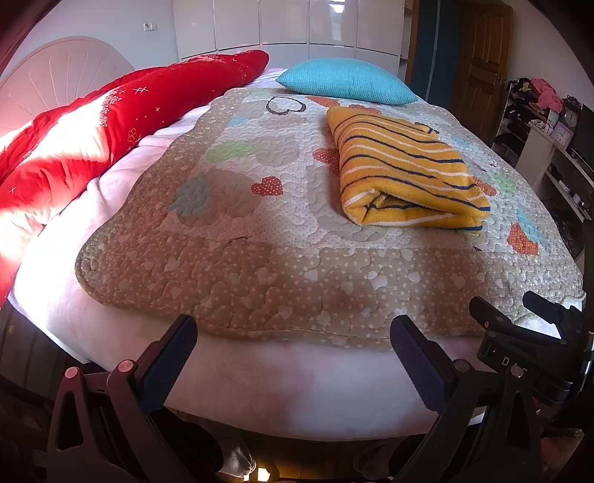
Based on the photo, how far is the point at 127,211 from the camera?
0.255m

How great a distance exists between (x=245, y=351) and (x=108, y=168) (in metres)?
0.513

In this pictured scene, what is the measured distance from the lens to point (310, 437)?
124 mm

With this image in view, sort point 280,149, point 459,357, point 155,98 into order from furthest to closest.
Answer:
point 155,98 > point 280,149 > point 459,357

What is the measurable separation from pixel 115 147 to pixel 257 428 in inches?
22.01

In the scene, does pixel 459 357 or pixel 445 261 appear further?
pixel 445 261

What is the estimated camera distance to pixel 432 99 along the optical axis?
2.236m

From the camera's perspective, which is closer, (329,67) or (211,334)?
(211,334)

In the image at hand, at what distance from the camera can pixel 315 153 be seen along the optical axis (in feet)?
1.121

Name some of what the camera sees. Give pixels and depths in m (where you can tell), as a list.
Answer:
- red duvet [111,126]
- blue pillow [345,80]: 0.524 m

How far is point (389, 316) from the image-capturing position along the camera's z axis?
16.8 centimetres

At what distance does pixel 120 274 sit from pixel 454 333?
32.3 centimetres

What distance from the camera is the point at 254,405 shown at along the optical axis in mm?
135

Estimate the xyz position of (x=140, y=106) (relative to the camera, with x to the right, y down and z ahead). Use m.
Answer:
(-0.363, -0.336, 0.368)

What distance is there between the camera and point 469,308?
152 mm

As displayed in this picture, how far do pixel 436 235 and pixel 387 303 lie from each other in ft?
0.381

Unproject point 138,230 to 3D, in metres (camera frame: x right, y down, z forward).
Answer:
(-0.189, -0.022, 0.230)

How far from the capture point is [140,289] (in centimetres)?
17.3
